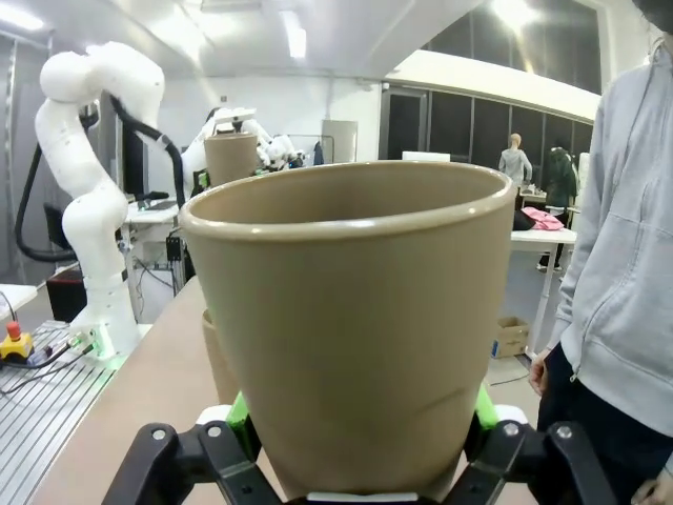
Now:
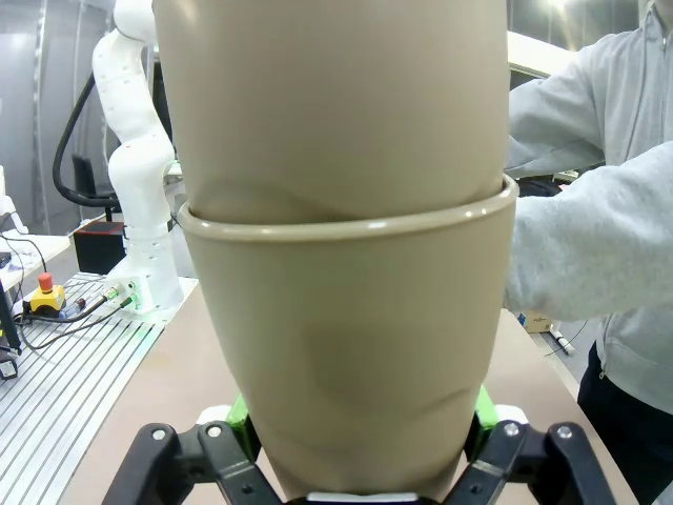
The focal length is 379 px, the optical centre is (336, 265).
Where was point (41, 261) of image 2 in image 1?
[9, 310]
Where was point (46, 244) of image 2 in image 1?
[14, 294]
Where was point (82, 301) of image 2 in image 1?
[49, 348]
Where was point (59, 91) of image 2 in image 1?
[30, 139]
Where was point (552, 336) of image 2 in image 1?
[527, 357]
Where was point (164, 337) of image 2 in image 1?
[114, 379]
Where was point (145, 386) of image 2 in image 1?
[94, 424]
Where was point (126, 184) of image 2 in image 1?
[80, 238]
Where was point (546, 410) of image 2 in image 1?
hidden
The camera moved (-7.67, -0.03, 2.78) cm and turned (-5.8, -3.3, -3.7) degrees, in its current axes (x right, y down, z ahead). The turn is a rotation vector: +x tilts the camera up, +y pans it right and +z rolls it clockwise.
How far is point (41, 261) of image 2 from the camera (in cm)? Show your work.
In image 1: (9, 310)
Lens distortion: too large to triangulate
Estimated depth: about 80.7 cm
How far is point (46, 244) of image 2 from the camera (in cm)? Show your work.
In image 1: (14, 294)
Lens distortion: too large to triangulate
Estimated depth: about 90.7 cm
